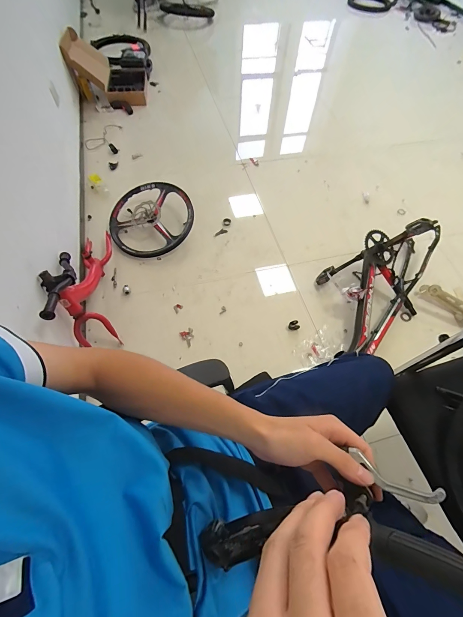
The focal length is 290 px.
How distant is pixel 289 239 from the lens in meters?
2.113

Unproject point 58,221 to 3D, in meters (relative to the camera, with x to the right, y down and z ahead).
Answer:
(-0.606, -0.305, 1.008)

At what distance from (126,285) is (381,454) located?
1188 millimetres

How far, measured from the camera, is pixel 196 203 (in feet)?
6.738

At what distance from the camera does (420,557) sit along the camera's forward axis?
0.788 feet

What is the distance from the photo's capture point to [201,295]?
50.70 inches

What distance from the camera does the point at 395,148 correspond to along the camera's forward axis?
5.568 feet

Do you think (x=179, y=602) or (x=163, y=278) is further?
(x=163, y=278)

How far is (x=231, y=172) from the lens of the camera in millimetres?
1881

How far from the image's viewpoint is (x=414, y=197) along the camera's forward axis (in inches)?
65.95

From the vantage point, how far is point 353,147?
163.9cm

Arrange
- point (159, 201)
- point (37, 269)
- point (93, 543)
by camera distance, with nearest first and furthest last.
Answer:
point (93, 543), point (37, 269), point (159, 201)

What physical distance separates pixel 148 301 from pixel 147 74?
2035 mm

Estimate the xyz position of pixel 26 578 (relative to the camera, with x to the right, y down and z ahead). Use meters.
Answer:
(-0.139, 0.184, 0.195)

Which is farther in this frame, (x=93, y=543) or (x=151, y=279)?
(x=151, y=279)

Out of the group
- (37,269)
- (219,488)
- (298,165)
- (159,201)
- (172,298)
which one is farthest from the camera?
(298,165)

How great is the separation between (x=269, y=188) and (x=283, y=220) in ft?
0.819

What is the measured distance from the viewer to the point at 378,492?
0.919 ft

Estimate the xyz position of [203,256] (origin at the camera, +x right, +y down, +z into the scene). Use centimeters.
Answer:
(-13.6, -25.5, 139.5)

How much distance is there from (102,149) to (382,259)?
1699 mm

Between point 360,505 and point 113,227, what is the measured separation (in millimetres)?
1521

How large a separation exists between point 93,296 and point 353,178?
1.569 meters

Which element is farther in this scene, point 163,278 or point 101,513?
point 163,278
